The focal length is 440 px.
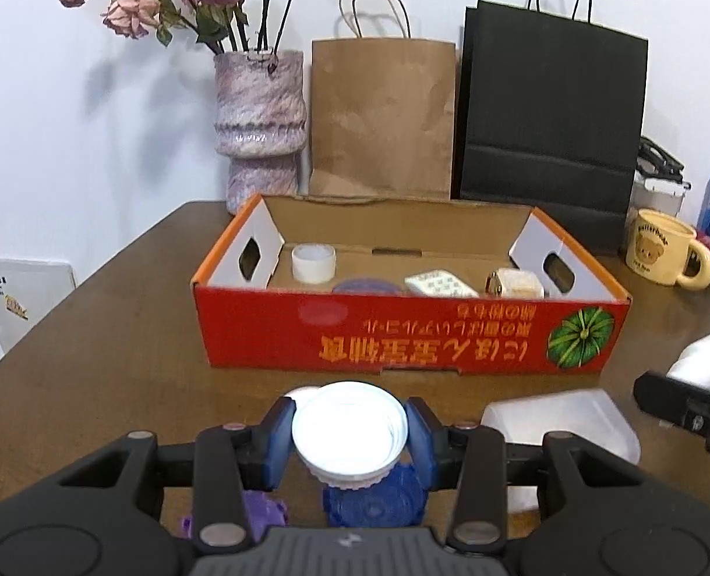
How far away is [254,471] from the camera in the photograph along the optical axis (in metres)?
0.096

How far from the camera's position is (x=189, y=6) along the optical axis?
496 millimetres

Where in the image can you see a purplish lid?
(367,285)

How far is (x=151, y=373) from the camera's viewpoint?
0.300m

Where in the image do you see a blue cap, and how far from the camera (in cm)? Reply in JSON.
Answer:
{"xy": [374, 501], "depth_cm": 19.9}

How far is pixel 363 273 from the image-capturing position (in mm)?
455

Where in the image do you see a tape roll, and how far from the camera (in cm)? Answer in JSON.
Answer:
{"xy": [313, 263], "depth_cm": 42.1}

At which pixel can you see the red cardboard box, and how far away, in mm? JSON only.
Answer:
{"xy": [412, 338], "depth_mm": 296}

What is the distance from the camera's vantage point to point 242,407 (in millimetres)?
277

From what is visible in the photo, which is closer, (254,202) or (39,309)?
(254,202)

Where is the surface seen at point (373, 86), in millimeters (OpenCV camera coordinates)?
(25, -274, 547)

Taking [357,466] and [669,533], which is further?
[357,466]

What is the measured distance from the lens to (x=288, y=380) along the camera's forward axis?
30.3 centimetres

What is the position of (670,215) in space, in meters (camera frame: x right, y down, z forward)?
(0.476, -0.113, 0.524)

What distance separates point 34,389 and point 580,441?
357 mm

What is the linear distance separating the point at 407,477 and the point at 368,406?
9.3 cm

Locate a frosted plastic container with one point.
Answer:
(557, 425)

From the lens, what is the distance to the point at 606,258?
1.773ft

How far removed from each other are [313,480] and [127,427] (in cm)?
13.1

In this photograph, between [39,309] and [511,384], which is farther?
[39,309]

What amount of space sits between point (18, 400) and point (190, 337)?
0.159m

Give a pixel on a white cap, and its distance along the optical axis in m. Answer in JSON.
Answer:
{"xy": [348, 431], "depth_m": 0.133}

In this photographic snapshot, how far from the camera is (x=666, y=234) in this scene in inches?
17.85
